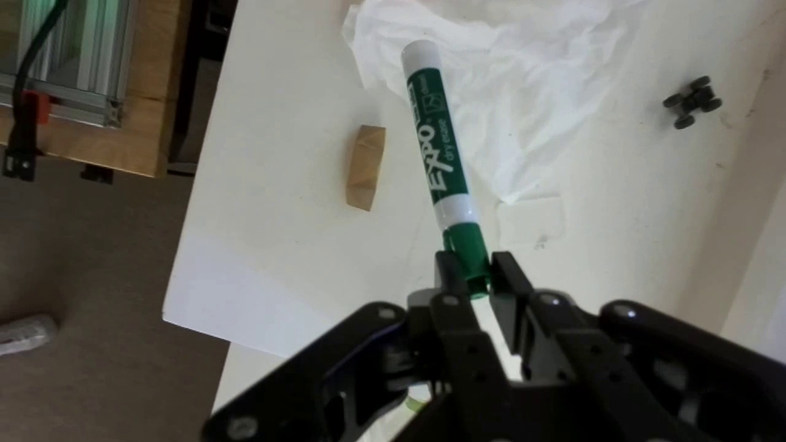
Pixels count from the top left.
Side to side, the width of the green-and-white marker at (441, 141) is about 1.6 cm.
From the viewpoint of this photo, the green-and-white marker at (441, 141) is 19.2 cm away.
